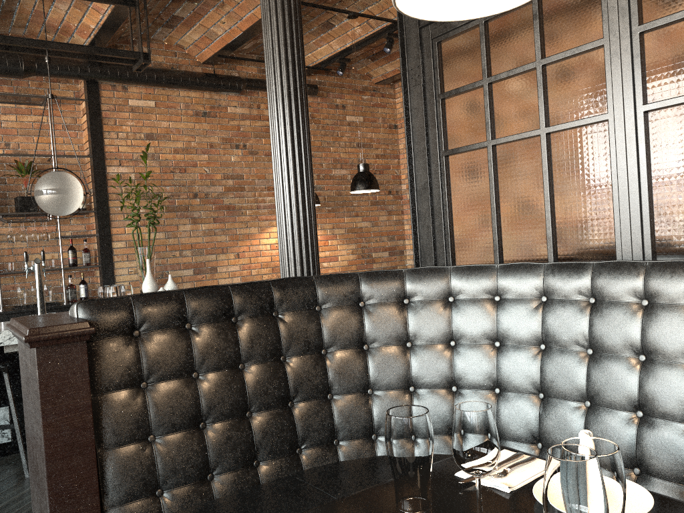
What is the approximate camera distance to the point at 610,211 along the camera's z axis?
243 centimetres

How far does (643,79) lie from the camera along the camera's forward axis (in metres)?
2.28

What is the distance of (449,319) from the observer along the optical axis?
7.67 ft

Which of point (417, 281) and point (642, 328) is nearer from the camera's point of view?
point (642, 328)

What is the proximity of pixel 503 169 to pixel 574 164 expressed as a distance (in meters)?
0.38

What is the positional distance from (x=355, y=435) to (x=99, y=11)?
4714 mm

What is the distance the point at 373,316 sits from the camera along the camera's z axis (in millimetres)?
2386

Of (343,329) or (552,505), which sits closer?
(552,505)

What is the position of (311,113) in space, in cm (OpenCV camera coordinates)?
(-39, -184, 766)

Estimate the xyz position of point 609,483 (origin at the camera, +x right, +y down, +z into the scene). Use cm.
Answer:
(43, 36, 95)

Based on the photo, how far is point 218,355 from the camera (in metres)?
2.12

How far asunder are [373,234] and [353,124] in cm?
152

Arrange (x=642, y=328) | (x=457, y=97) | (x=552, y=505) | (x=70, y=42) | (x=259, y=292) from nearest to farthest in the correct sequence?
(x=552, y=505)
(x=642, y=328)
(x=259, y=292)
(x=457, y=97)
(x=70, y=42)

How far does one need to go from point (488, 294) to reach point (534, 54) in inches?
46.0

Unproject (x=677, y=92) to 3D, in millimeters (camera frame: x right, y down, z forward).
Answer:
(1238, -605, 2184)

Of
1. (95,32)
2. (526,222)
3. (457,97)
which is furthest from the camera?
(95,32)

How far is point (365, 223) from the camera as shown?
26.6ft

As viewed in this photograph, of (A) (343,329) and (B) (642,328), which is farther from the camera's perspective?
(A) (343,329)

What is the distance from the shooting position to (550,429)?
2.07 metres

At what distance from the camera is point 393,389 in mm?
2341

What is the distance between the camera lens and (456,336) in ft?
7.63

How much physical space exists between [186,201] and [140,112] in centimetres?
106

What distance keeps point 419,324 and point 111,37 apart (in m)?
4.92
